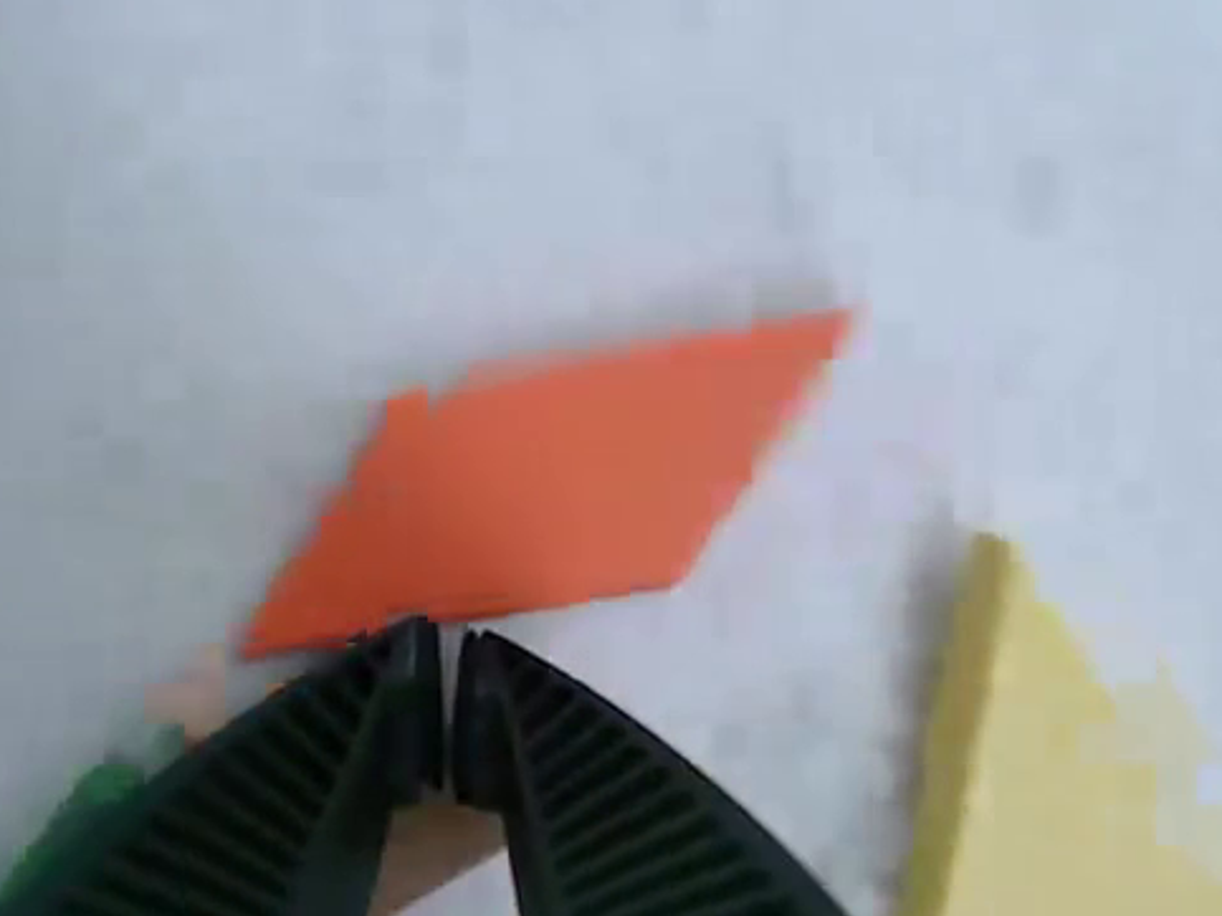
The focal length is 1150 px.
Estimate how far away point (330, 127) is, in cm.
12.4
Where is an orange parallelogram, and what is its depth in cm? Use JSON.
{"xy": [545, 482], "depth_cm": 12.9}
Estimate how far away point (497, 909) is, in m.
0.136
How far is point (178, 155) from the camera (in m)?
0.125
